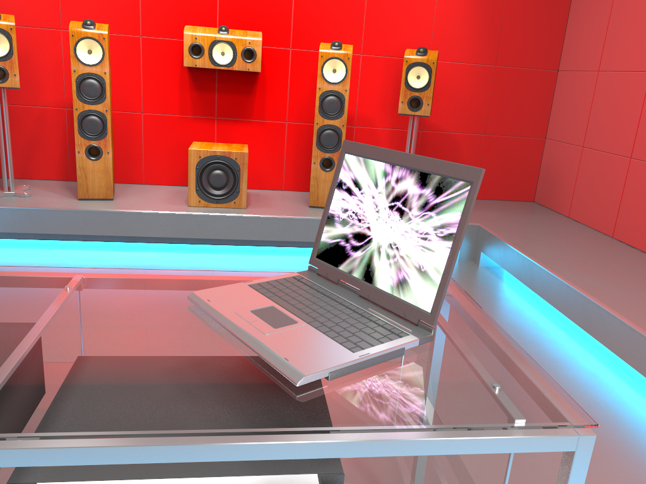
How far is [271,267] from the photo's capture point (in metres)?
3.26

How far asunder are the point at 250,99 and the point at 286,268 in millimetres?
1365

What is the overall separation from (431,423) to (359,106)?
3.56 meters

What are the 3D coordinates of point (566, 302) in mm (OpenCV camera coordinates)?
(1135, 280, 2605)

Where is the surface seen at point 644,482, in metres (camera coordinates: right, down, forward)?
(0.96, 0.72, 1.67)

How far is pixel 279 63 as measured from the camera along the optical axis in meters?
3.89

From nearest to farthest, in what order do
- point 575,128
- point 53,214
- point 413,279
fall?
point 413,279
point 53,214
point 575,128

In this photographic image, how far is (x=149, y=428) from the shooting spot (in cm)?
65

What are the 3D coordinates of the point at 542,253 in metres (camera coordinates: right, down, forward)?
(1.20, 0.06, 3.06)

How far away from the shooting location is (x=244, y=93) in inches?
154

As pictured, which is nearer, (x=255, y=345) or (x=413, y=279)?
(x=255, y=345)

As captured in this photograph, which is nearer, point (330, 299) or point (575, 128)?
point (330, 299)

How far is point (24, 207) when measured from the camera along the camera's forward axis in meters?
3.18

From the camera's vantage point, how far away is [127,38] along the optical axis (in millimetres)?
3706

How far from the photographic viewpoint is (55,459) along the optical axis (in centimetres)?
63

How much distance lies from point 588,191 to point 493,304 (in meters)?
1.37

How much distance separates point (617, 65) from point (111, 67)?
3.27m

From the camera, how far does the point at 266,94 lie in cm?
393

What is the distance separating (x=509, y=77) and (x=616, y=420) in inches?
112

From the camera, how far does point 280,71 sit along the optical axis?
12.8ft

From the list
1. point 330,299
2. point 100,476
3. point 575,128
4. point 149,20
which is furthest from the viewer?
point 575,128

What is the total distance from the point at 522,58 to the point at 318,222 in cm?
204

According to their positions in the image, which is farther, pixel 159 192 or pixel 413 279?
pixel 159 192
